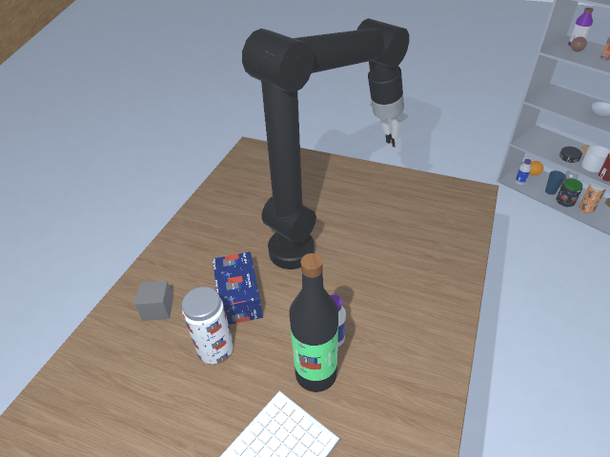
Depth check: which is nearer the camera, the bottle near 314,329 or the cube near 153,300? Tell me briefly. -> The bottle, by the look of it.
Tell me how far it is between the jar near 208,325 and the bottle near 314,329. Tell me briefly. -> They're about 19.7 cm apart.
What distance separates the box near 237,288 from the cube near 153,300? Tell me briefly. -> 16.5 cm or so.
